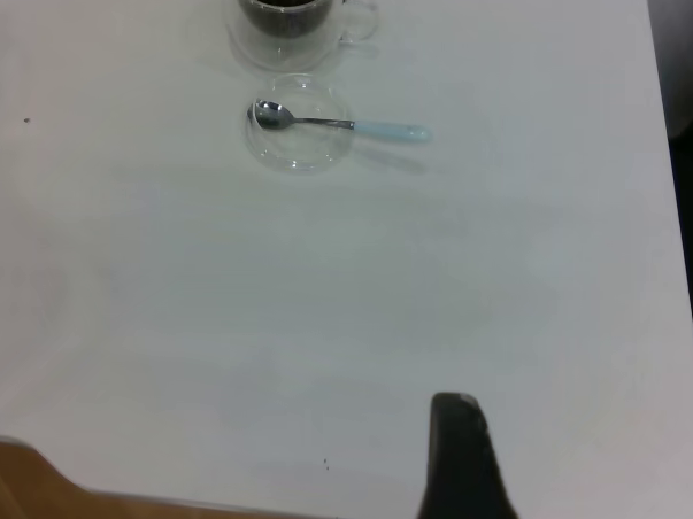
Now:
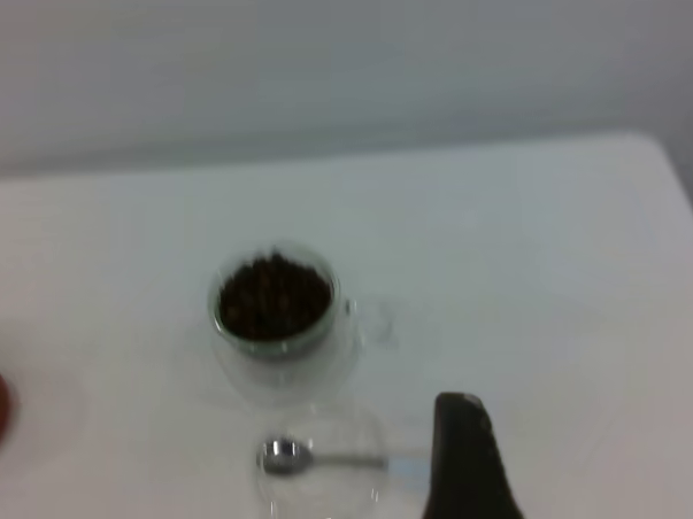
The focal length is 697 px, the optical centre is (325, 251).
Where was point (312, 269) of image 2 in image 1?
out of view
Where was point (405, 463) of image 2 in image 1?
[367, 135]
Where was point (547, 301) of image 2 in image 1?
[511, 40]
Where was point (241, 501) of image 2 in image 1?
[232, 139]
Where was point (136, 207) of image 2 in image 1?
out of view
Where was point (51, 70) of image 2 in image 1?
out of view
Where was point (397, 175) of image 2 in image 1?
out of view
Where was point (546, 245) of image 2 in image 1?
out of view
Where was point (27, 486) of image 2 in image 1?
[52, 100]
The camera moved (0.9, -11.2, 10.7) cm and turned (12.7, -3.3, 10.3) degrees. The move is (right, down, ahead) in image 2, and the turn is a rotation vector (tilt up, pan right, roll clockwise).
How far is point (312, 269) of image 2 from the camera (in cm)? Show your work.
Match in image 1: out of view, so can't triangulate
Depth ≈ 47.3 cm
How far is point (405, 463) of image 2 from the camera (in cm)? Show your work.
Match in image 1: (367, 135)
Lens distortion: small
With the camera's turn undone = (367, 135) rotated by (-12.7, 3.3, -10.3) degrees = (399, 280)
Shift in y = 280 − 463 = -183 px
Pixels from centre = 280 − 251 = 29 px
Depth = (focal length × move down − pixels from centre × move ahead) ÷ shift = (697 × (-11.2) − 29 × 10.7) ÷ (-183) = (-7806.4 − 310.3) ÷ (-183) = -8116.7 ÷ (-183) = 44.4 cm
